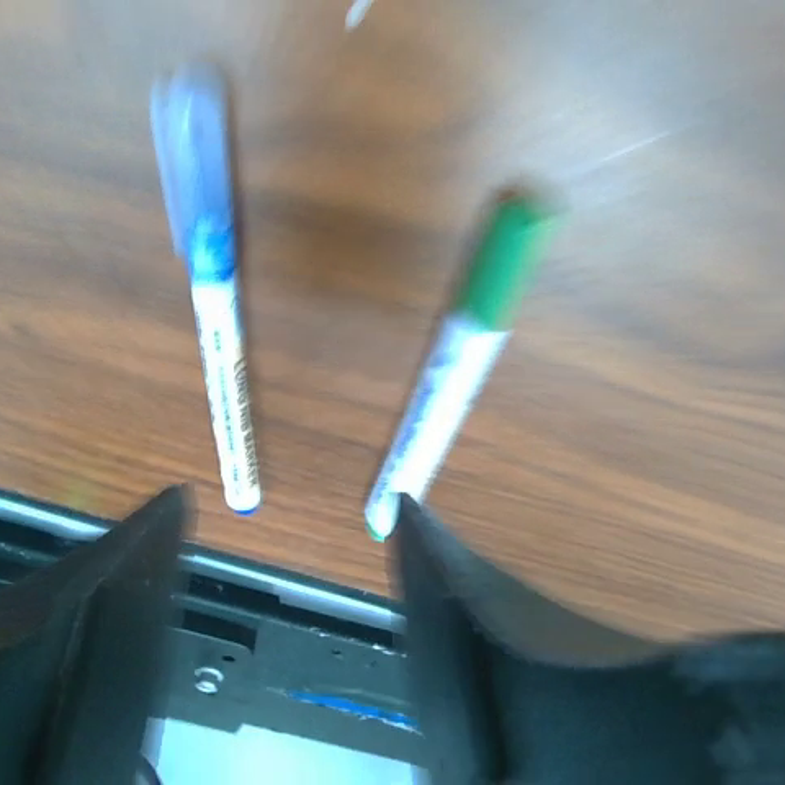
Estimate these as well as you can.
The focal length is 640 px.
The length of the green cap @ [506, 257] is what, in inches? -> 1.2 in
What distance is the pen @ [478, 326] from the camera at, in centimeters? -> 15.9 cm
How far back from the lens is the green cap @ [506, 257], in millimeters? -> 150 mm
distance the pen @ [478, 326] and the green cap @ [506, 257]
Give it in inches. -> 0.7 in
